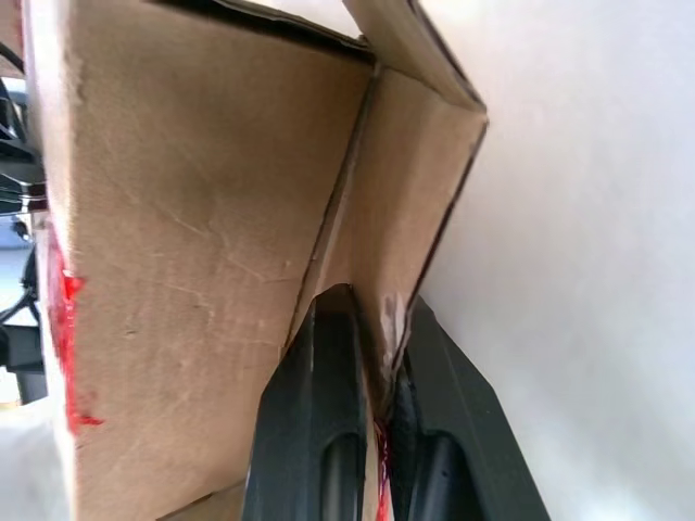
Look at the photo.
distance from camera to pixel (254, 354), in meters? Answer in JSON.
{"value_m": 0.105}
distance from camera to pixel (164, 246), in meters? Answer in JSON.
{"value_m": 0.076}
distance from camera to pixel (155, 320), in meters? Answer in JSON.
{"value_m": 0.085}
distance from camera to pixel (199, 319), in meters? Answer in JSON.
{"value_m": 0.091}
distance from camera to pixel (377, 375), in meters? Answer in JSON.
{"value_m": 0.068}
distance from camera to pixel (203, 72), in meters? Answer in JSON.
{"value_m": 0.063}
